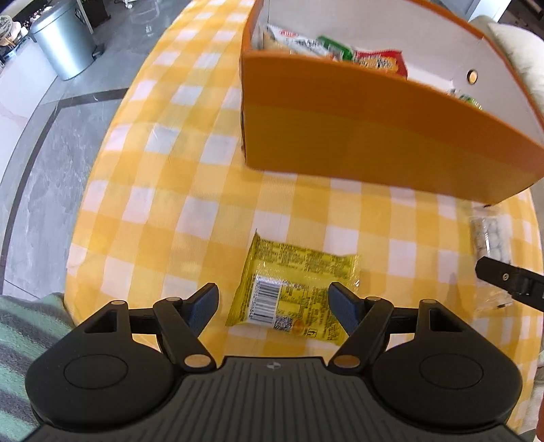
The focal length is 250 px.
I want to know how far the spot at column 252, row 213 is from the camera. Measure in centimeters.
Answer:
19 cm
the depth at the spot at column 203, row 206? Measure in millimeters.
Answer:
193 mm
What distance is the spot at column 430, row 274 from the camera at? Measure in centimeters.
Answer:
19 cm
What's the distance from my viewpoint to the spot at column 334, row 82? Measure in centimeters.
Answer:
11 cm
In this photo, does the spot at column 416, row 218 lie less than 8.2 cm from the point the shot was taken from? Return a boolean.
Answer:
False
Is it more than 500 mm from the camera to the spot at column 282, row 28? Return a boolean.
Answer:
False
